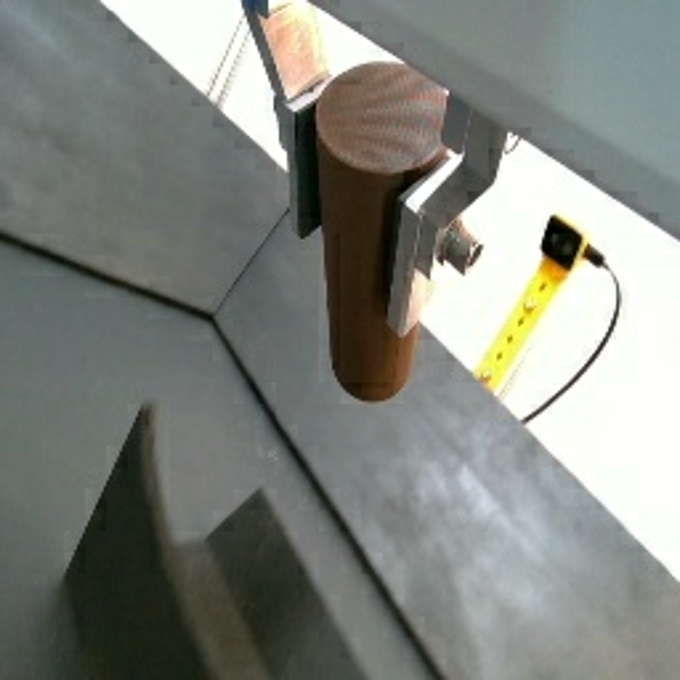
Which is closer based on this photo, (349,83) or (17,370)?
(349,83)

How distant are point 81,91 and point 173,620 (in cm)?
39.3

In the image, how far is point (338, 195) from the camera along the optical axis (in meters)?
0.12

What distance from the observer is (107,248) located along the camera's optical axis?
0.40 meters

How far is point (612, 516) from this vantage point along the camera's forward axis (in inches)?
14.63

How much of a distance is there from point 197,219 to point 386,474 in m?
0.31

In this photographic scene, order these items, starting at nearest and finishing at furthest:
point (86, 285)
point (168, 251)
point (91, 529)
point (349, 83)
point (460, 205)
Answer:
1. point (460, 205)
2. point (349, 83)
3. point (91, 529)
4. point (86, 285)
5. point (168, 251)

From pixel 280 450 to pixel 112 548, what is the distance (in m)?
0.23

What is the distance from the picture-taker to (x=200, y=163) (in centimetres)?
49.8

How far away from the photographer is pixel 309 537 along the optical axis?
33.3cm

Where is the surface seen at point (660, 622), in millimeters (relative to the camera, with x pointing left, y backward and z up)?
(-257, -324, -165)

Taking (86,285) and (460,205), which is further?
(86,285)

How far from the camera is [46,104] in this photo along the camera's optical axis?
0.36 m

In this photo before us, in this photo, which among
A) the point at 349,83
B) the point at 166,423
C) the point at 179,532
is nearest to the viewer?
the point at 349,83

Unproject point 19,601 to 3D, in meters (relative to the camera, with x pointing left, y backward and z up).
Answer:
(0.127, -0.168, -0.079)

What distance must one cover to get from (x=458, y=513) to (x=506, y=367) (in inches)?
7.31

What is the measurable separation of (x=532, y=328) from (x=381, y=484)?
24.4 centimetres

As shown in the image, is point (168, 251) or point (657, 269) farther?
point (657, 269)

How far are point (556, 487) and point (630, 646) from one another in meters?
0.10

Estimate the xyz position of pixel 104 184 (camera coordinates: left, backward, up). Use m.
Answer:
(0.220, -0.400, 0.115)

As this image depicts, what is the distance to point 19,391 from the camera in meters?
0.24

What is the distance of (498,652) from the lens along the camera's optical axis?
0.31 meters

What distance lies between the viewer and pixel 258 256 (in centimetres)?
56.4
